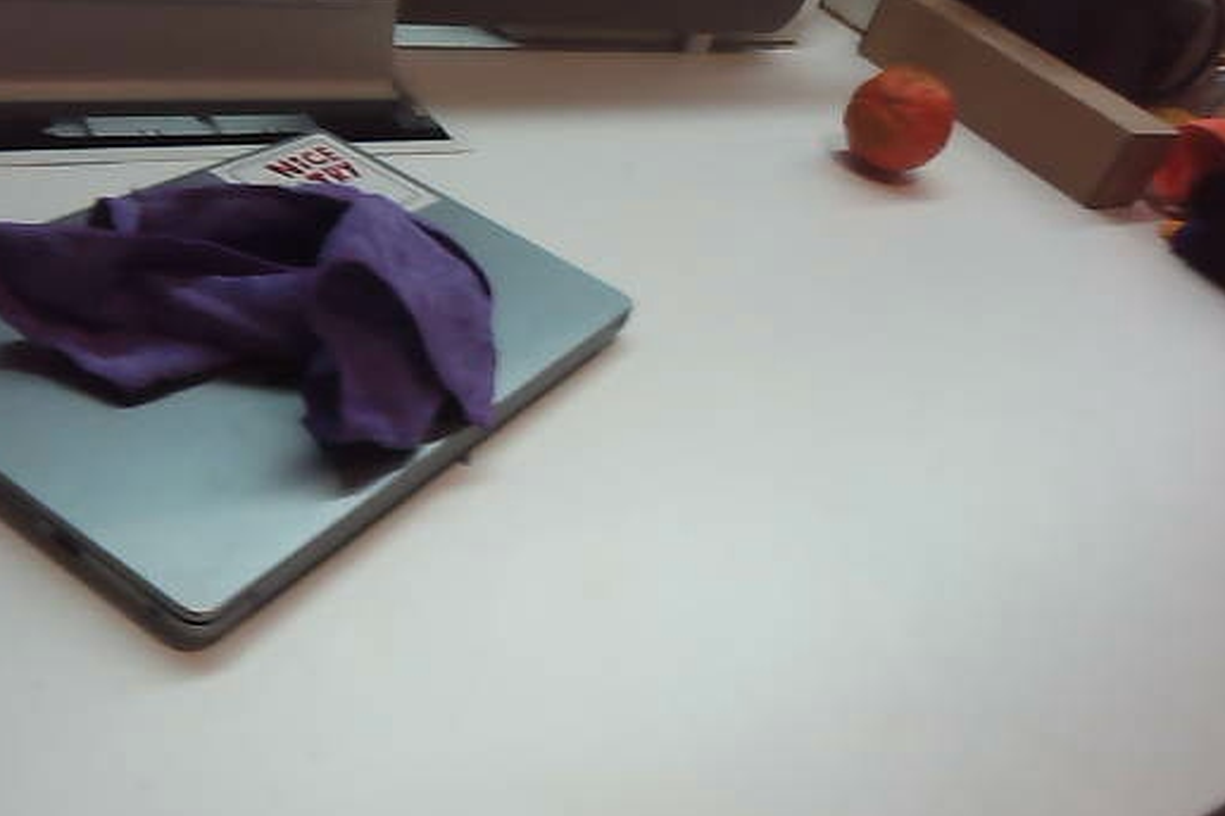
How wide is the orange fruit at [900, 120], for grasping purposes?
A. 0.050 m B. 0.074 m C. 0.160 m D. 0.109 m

B. 0.074 m

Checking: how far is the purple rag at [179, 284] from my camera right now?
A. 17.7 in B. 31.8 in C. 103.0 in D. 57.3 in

A. 17.7 in

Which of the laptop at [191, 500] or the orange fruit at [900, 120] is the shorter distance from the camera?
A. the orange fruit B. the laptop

B. the laptop

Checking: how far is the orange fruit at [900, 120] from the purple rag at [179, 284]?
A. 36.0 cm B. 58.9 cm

B. 58.9 cm

